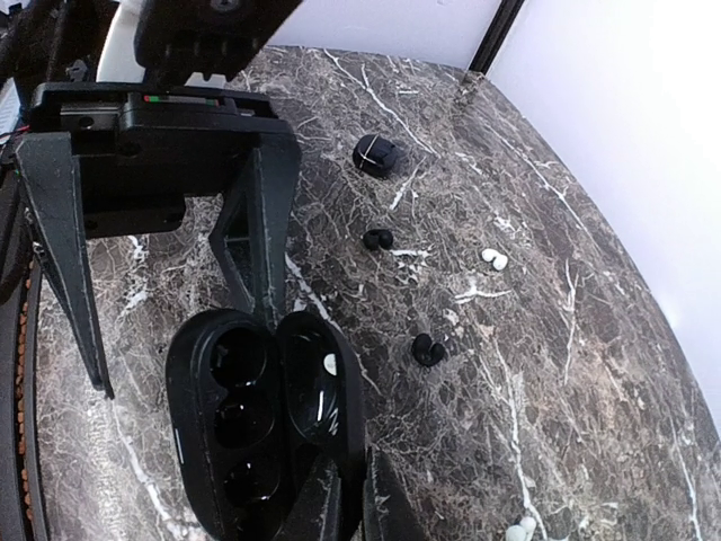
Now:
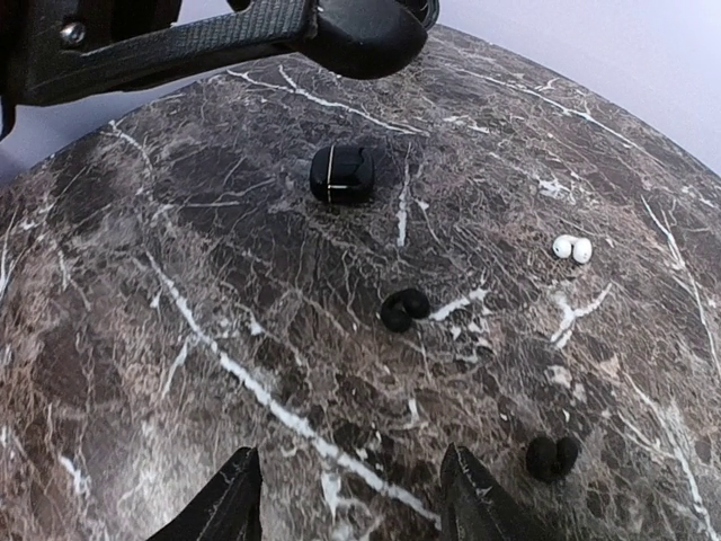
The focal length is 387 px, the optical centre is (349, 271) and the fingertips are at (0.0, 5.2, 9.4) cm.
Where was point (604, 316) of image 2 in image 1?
[496, 303]
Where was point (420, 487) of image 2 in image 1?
[347, 328]
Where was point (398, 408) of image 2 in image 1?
[352, 285]
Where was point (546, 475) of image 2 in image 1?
[420, 358]
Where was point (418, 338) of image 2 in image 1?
[378, 258]
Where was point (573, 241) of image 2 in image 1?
[496, 255]
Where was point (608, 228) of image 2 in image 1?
[528, 263]
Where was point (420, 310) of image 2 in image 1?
[386, 242]
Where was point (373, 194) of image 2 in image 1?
[388, 175]
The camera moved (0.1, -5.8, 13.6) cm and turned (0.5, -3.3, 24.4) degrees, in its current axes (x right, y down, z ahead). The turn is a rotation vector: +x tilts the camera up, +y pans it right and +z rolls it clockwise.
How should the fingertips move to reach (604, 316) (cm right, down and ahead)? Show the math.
Match in image 1: (496, 303)
Lens distortion: too large to triangulate
Depth by eye ≈ 20.0 cm
Right of the camera ≈ 15.6 cm
Down from the camera ≈ 2.7 cm
Offset = (right, down, depth) - fingertips = (15.6, 2.7, 20.0) - (0.0, 5.2, 9.4) = (15.6, -2.5, 10.6) cm
Between the fingers? no
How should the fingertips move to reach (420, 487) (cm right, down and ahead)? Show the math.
Match in image 1: (347, 328)
Lens distortion: too large to triangulate
Depth by eye ≈ 15.3 cm
Right of the camera ≈ 3.2 cm
Down from the camera ≈ 9.7 cm
Offset = (right, down, depth) - fingertips = (3.2, 9.7, 15.3) - (0.0, 5.2, 9.4) = (3.2, 4.5, 5.9) cm
Between the fingers? no
